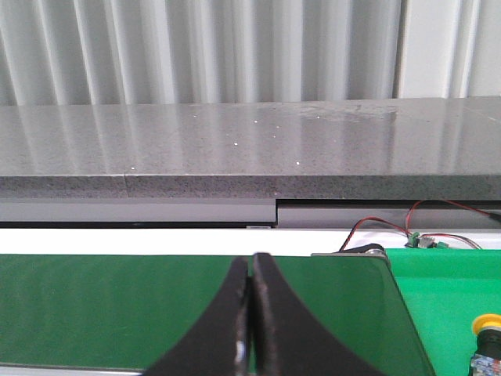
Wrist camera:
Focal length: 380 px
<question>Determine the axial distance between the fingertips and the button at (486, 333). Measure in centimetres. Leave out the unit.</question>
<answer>18.0</answer>
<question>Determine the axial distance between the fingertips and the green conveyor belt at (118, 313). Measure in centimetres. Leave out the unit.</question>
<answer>17.2</answer>
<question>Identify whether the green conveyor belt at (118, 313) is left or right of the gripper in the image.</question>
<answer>left</answer>
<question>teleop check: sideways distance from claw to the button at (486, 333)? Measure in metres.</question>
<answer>right: 0.208</answer>
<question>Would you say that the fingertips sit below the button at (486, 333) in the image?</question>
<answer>no</answer>
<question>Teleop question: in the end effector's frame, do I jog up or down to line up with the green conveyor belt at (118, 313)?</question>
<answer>down</answer>
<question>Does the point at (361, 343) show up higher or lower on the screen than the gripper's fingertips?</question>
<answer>lower</answer>
